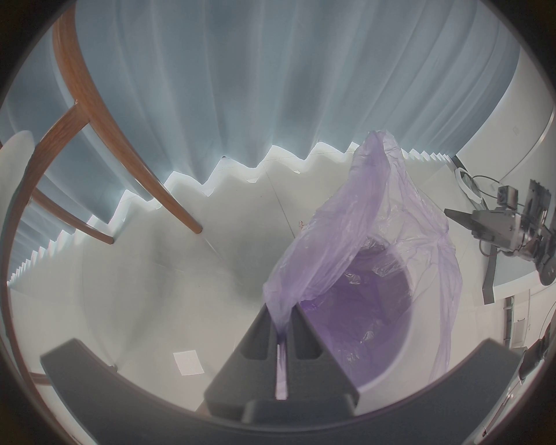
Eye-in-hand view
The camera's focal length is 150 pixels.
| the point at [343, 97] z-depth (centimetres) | 39.0 |
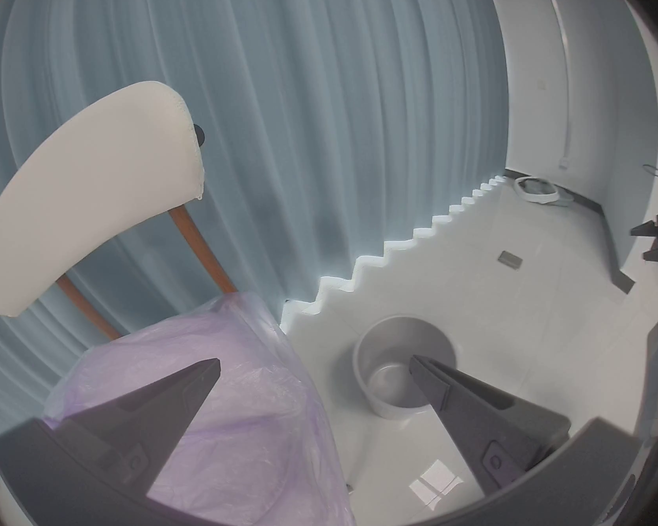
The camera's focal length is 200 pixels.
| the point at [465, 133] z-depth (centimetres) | 94.6 |
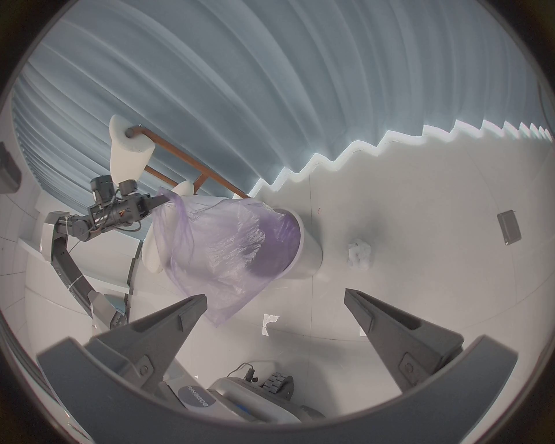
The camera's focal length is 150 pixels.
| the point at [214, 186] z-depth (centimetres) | 85.5 |
